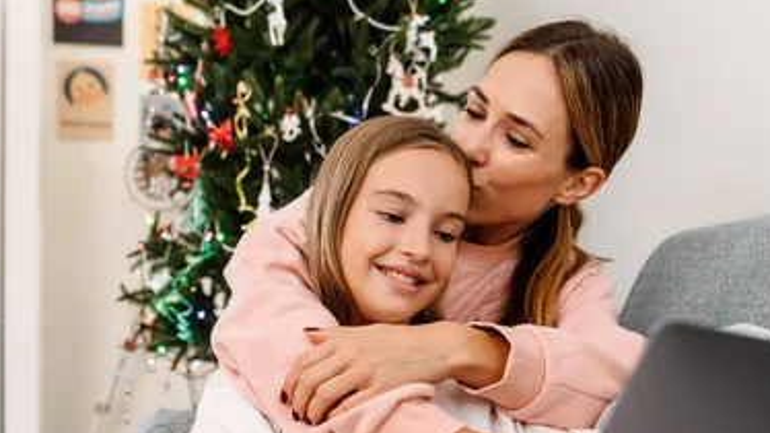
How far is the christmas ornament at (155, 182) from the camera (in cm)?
375.2
